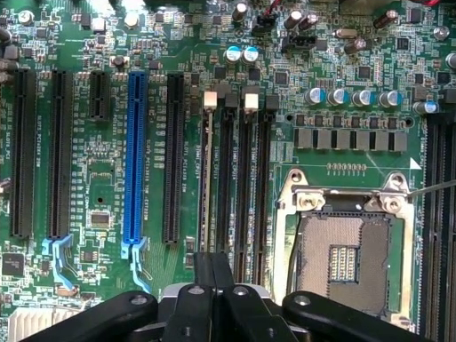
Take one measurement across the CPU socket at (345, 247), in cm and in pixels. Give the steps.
Real size ≈ 7.7 cm
Opposite edges: (274, 244), (412, 250)
Apparent size = √((412 − 274)² + (250 − 244)²) = 138 px
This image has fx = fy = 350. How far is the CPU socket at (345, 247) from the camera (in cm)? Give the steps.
Depth = focal length × real size / apparent size = 350 × 7.7 / 138 = 19.5 cm
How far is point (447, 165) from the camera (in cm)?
19.2
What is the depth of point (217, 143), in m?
0.191
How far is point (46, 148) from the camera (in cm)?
19.3
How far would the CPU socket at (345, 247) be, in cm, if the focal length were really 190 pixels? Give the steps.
Depth = focal length × real size / apparent size = 190 × 7.7 / 138 = 10.6 cm
